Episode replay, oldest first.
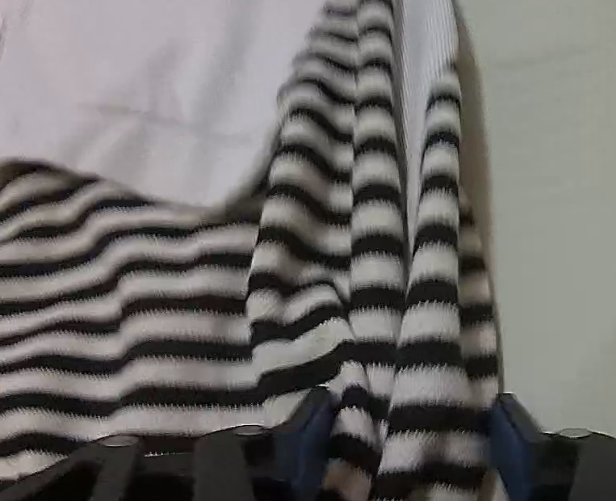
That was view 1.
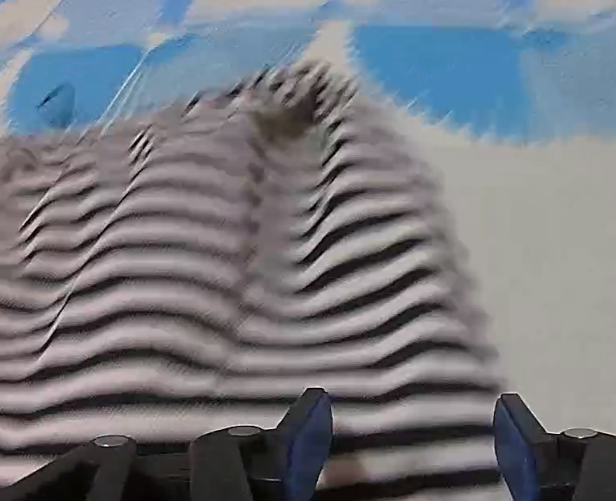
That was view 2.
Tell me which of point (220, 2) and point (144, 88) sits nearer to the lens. point (144, 88)
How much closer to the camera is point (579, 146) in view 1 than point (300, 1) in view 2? 28.3 centimetres
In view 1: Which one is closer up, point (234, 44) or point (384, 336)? point (384, 336)
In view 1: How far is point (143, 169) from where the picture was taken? 23.7 centimetres
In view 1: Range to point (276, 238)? 19.5 centimetres
